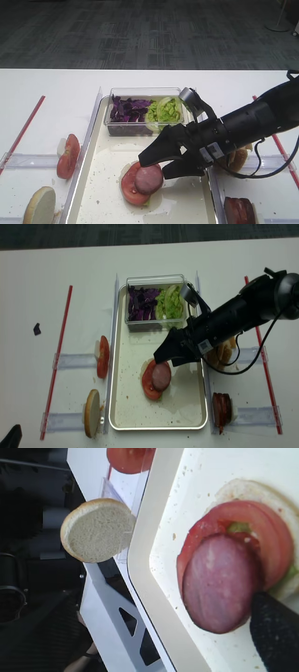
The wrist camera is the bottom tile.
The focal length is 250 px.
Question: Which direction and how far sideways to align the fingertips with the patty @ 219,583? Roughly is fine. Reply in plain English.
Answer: The left/right gap between the gripper fingers and the patty @ 219,583 measures 3cm right.

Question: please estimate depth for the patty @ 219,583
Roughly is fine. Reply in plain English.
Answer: The patty @ 219,583 has a depth from the camera of 13cm.

